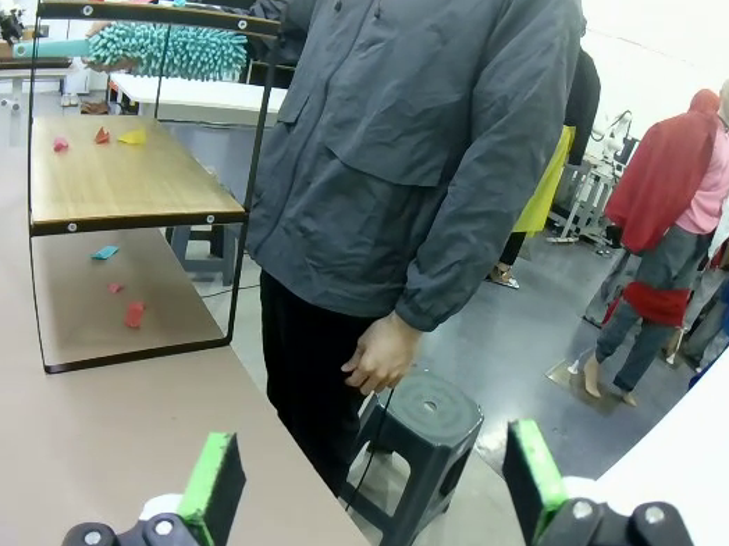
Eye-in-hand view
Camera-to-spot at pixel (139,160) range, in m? 0.54
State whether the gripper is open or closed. Open
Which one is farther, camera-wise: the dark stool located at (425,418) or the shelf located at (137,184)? dark stool
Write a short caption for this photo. Person dusting a small shelf rack
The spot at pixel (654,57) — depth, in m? 4.65
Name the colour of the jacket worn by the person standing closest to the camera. The jacket is dark grey.
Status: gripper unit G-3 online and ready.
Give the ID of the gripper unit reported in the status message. G-3
